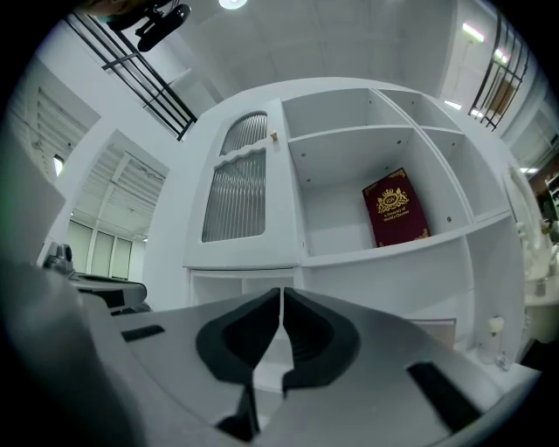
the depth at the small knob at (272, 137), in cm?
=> Close to 32.3 centimetres.
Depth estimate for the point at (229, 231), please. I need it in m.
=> About 0.284 metres.
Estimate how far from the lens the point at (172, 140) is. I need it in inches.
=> 50.1 inches or so.
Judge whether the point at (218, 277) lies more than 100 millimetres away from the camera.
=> yes
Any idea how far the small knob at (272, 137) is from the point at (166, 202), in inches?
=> Close to 48.4 inches.
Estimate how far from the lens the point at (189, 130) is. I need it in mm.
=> 1673 millimetres, roughly.
